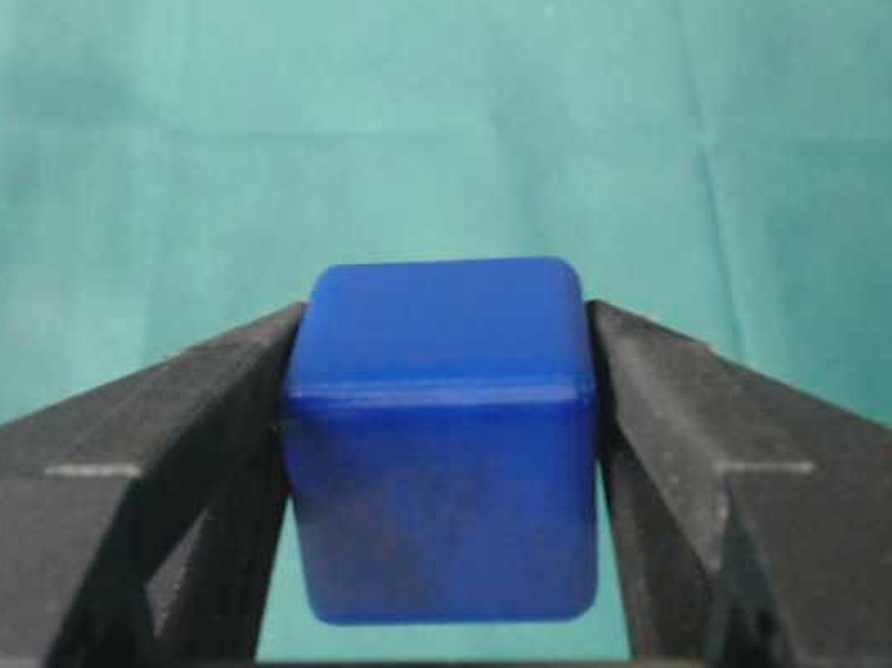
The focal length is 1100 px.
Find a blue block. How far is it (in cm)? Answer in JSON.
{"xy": [438, 386], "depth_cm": 12.1}
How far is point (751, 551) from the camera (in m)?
0.088
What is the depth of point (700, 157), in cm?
47.3
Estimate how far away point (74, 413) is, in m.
0.101
